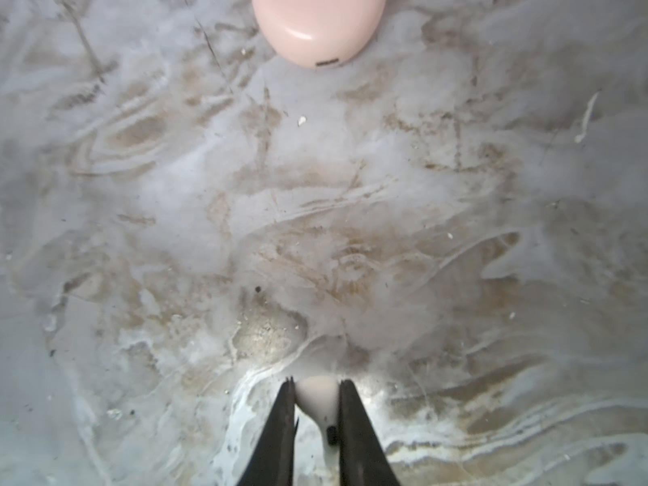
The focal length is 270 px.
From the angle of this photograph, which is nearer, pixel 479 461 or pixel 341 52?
pixel 341 52

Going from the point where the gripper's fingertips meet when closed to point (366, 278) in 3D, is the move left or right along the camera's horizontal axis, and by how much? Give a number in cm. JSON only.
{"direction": "right", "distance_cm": 2.1}

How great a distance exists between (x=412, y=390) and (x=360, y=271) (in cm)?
5.4

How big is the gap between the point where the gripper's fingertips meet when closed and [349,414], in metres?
0.022

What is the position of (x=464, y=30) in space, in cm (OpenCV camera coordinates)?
(5.5, -7.8, 10.7)

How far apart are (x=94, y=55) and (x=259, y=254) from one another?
0.110 meters

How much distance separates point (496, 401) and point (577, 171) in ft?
0.309

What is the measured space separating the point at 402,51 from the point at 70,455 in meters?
0.238

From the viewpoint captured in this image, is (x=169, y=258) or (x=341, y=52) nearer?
(x=341, y=52)

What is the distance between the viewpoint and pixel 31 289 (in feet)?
0.426

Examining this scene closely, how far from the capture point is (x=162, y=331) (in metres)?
0.127

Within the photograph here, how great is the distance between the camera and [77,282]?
0.128 m

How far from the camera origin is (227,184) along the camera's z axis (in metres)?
0.119

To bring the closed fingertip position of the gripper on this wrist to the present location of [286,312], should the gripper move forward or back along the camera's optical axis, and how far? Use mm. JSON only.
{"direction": "forward", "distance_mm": 27}

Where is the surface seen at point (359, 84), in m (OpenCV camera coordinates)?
(0.014, -0.061, 0.111)

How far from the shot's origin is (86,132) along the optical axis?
12.1 centimetres

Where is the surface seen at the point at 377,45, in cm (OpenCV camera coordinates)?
(2.1, -7.5, 11.0)

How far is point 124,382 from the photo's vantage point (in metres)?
0.131

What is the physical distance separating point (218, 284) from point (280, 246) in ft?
0.109

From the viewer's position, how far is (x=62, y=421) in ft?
0.443

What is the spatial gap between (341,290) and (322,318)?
0.047ft

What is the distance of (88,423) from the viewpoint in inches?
5.28

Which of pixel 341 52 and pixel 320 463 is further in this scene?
pixel 320 463

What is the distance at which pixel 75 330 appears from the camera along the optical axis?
13.0 centimetres

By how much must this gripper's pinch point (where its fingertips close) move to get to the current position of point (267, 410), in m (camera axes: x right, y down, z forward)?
(-0.023, 0.023, 0.032)
